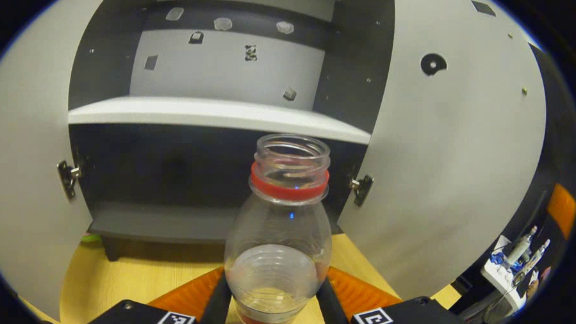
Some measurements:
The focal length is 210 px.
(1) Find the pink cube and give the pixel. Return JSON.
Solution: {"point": null}
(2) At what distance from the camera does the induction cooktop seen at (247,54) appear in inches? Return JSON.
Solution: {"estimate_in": null}
